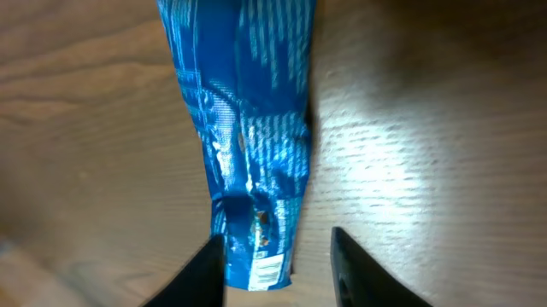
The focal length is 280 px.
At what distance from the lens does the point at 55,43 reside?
16.1 cm

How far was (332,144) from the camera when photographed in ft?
0.42

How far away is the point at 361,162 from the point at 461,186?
41 millimetres

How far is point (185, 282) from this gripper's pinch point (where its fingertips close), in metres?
0.04

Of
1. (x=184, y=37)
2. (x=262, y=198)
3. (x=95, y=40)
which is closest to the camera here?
(x=184, y=37)

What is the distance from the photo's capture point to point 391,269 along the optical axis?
157mm

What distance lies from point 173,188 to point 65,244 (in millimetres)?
262

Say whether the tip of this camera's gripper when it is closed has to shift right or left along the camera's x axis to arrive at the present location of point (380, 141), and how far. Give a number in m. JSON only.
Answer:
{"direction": "right", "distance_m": 0.047}

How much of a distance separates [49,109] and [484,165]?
265 mm

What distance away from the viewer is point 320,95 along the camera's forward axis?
118mm

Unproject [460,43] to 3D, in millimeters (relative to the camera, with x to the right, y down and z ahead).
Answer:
(62, -36, 90)

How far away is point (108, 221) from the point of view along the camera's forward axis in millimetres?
265

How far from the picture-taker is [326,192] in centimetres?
14.5

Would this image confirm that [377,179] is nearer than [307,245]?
Yes

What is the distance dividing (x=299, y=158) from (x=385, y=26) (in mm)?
59

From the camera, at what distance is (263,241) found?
13.3 cm

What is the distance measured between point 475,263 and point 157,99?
18.4cm

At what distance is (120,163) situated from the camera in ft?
0.67

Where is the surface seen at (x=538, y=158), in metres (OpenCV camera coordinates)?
(0.097, 0.002, 0.099)

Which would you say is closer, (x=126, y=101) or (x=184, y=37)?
(x=184, y=37)

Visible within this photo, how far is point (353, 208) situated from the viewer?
0.471 ft

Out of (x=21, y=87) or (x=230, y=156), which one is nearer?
(x=230, y=156)

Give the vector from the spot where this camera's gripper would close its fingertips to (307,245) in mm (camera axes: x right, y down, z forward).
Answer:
(23, 23, 78)

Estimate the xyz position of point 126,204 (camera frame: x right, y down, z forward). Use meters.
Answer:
(-0.122, 0.044, 0.232)

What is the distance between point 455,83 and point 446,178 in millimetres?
42

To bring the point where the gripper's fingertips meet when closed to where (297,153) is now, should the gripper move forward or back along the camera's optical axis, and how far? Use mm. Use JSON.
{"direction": "forward", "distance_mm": 22}

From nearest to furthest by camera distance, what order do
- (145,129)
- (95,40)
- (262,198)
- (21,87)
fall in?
(262,198) < (95,40) < (145,129) < (21,87)
